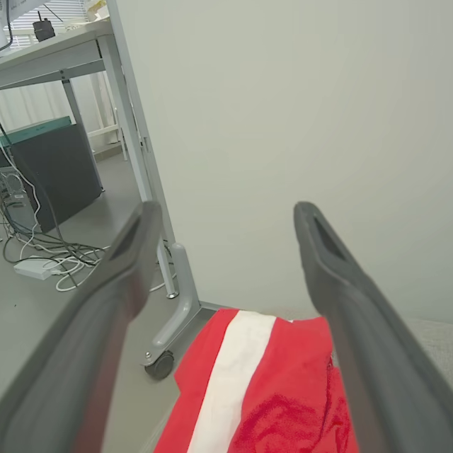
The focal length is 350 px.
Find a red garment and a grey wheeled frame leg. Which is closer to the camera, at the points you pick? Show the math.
Red garment: at (260, 404), depth ~ 24.0 cm
Grey wheeled frame leg: at (187, 301), depth ~ 89.0 cm
Comparison: 24.0 < 89.0
Closer: red garment
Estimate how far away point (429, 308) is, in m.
0.61
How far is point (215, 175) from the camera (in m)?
0.71
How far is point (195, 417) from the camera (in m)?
0.25
